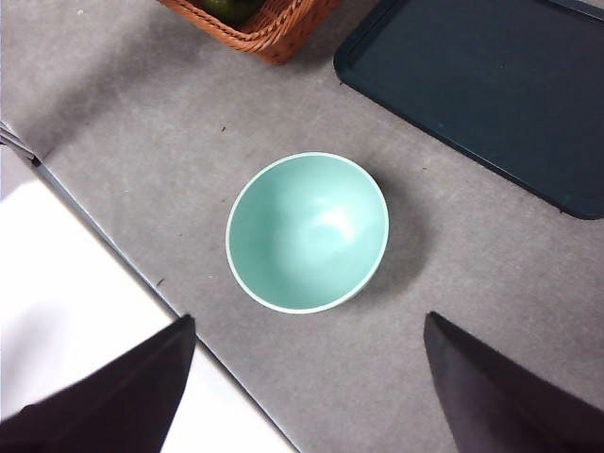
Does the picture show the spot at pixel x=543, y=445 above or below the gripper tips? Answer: In the picture, the spot at pixel x=543, y=445 is below the gripper tips.
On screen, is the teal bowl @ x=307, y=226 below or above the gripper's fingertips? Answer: The teal bowl @ x=307, y=226 appears above the gripper's fingertips in the image.
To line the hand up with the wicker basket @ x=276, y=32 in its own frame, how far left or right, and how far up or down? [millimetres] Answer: Shift 28 mm to the left and 93 mm up.
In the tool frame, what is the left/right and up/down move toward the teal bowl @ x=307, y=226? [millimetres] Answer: In the tool frame, pointing the fingers straight at the teal bowl @ x=307, y=226 calls for a shift of 2 mm to the left and 56 mm down.
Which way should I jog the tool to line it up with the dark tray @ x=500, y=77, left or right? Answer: Right.
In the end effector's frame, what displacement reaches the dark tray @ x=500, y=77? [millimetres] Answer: Using the gripper's own axes, the move from the fingertips to the dark tray @ x=500, y=77 is 159 mm to the right, 58 mm up and 272 mm forward.
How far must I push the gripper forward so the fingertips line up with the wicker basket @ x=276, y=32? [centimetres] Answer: About 28.9 cm along the axis.
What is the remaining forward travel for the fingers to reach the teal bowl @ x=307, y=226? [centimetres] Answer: Something like 22.3 cm.
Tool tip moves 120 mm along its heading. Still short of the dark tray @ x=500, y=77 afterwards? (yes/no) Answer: Yes
